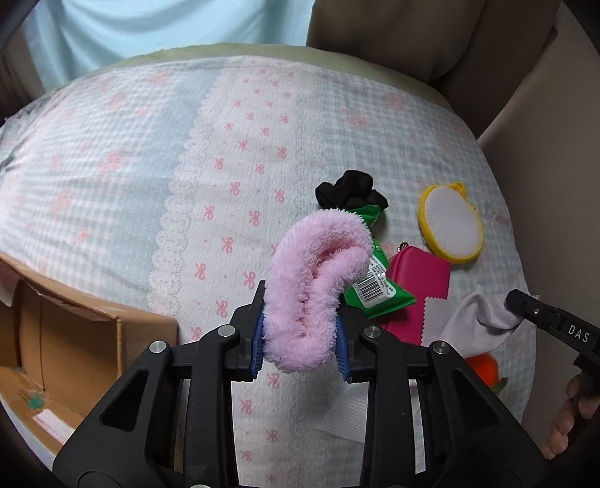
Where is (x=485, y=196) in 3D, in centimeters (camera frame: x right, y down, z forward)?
(31.8, -5.7, 30.0)

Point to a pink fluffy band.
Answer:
(315, 285)

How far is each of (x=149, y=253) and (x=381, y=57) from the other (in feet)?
2.023

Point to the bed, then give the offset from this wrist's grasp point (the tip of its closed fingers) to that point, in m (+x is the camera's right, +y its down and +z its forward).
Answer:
[150, 169], offset (-0.184, -0.109, 0.103)

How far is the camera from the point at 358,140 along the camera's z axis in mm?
294

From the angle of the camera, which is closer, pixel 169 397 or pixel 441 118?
pixel 169 397

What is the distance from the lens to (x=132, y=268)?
189mm

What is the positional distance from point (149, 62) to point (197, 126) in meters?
0.319

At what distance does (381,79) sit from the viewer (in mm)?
389

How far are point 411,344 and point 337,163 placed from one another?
234 mm

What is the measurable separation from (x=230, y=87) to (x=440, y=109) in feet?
1.375

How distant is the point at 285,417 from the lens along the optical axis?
159 mm

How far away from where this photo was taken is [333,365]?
0.184 m

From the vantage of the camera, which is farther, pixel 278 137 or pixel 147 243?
pixel 278 137

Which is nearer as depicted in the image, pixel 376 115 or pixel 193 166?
pixel 193 166

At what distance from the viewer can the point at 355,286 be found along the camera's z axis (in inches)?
6.70

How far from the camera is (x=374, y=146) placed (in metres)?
0.295

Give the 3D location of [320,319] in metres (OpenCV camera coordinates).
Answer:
(0.008, 0.035, 0.086)

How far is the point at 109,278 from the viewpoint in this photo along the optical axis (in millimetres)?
179
